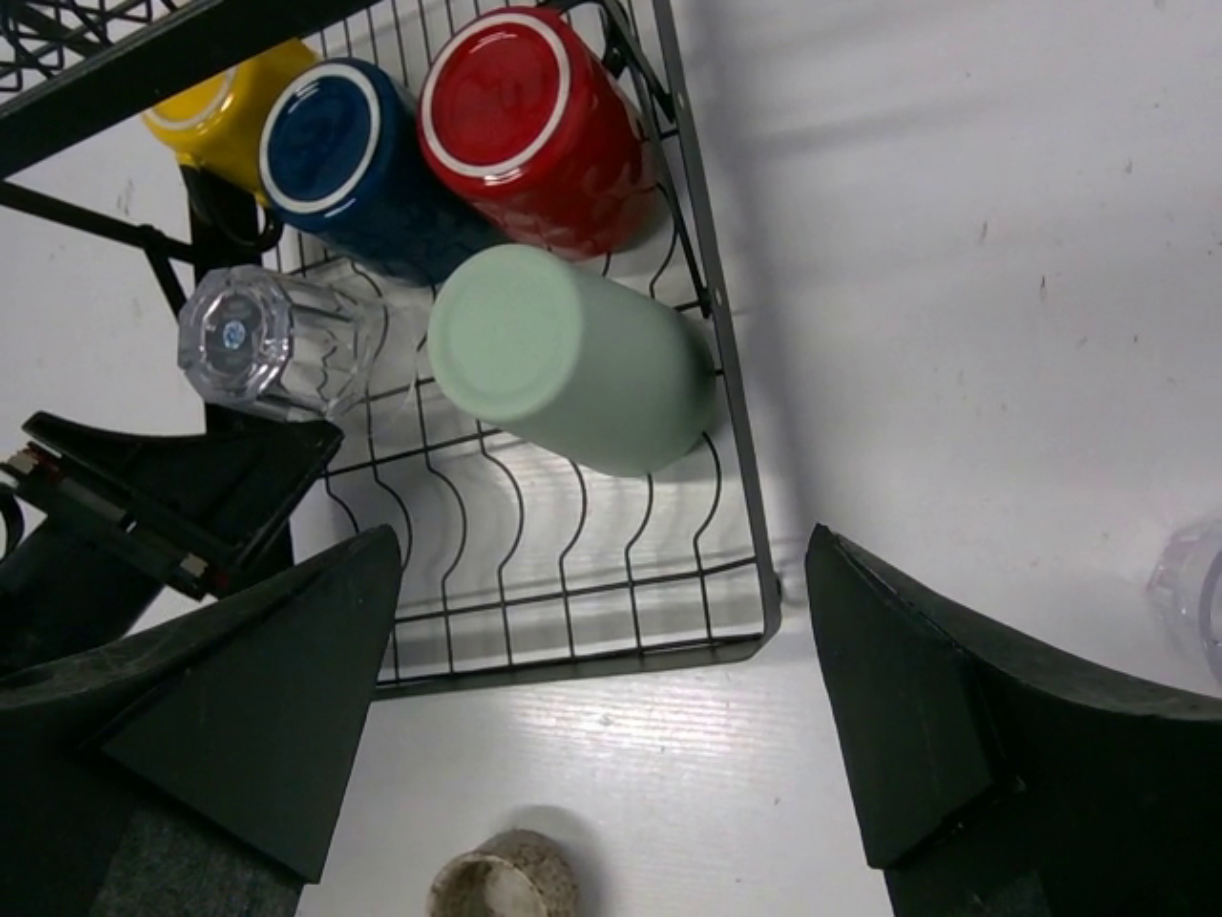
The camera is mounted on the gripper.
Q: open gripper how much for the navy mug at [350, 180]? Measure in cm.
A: 6.6 centimeters
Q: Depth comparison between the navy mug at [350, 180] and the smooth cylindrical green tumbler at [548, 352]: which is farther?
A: The navy mug
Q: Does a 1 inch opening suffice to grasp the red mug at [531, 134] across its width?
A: No
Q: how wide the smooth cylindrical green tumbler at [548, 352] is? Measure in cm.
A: 6.3 centimeters
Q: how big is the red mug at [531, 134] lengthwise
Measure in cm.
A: 11.6 centimeters
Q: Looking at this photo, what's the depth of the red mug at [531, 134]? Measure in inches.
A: 11.8 inches
